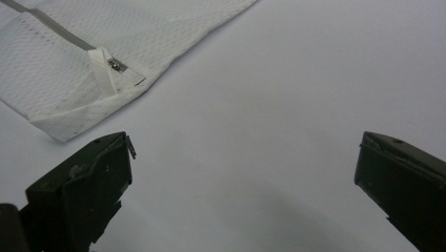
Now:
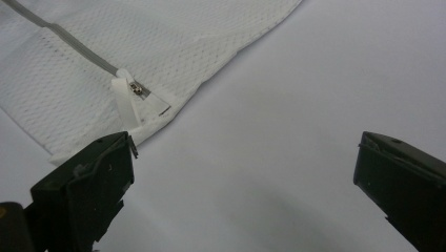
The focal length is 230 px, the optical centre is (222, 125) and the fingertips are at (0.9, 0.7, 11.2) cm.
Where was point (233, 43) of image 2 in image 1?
[204, 24]
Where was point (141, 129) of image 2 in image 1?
[117, 97]
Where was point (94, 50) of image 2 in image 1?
[74, 33]
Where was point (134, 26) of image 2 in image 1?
[112, 11]
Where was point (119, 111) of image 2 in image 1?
[97, 81]
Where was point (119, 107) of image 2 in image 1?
[97, 78]
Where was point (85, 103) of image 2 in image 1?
[66, 79]
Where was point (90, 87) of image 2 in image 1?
[71, 65]
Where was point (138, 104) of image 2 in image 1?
[115, 76]
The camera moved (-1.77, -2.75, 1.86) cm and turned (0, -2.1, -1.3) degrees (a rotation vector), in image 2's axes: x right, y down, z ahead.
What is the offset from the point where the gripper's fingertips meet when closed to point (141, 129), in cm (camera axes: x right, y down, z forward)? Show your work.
In image 1: (117, 97)
Lens distortion: small
Corrected for the turn = (117, 97) rotated by (0, 2.1, 1.3) degrees = (128, 95)
Parallax in y = 95 - 129 = -34 px
Pixels from centre = 95 - 125 = -30 px
Depth = (focal length × move down - pixels from centre × move ahead) / parallax = (230 × (-2.75) - (-30) × 1.86) / (-34) = (-632.5 - (-55.8)) / (-34) = -576.7 / (-34) = 17.0 cm
Right of the camera = (x - centre x) × depth / focal length = (141 - 222) × 17.0 / 230 = -6.0 cm
Down from the camera = (y - centre y) × depth / focal length = (129 - 125) × 17.0 / 230 = 0.3 cm
From the fingertips = (right, down, depth) - fingertips = (-6.0, 0.3, 17.0) - (0.9, 0.7, 11.2) = (-6.9, -0.4, 5.8) cm
Is that point where the fingertips would close? no
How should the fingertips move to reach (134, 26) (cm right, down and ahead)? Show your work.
In image 1: (112, 11)
Lens distortion: small, but the parallax is too slight for a reliable depth
Depth by eye ≈ 25.5 cm
Right of the camera ≈ -9.9 cm
Down from the camera ≈ -11.1 cm
From the fingertips = (right, down, depth) - fingertips = (-9.9, -11.1, 25.5) - (0.9, 0.7, 11.2) = (-10.8, -11.8, 14.3) cm
Is that point where the fingertips would close? no
